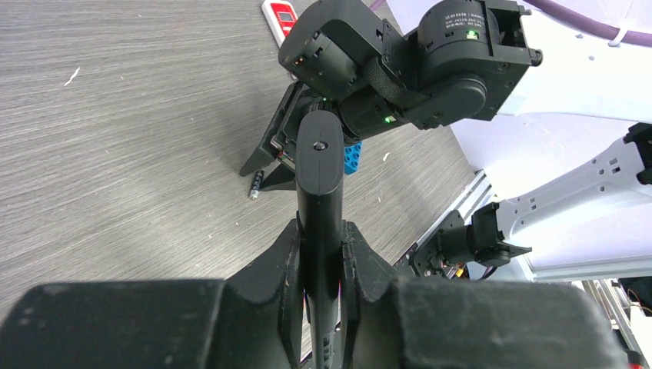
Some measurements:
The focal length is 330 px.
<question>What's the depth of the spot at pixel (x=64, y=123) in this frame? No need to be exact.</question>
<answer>0.30 metres.</answer>
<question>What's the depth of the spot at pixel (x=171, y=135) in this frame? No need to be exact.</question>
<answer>0.36 metres.</answer>
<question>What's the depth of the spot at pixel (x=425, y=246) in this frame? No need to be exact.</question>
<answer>0.57 metres.</answer>
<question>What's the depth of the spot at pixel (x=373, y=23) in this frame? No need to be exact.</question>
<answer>0.24 metres.</answer>
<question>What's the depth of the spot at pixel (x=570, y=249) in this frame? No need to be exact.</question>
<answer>0.74 metres.</answer>
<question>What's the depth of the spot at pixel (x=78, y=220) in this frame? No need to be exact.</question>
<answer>0.29 metres.</answer>
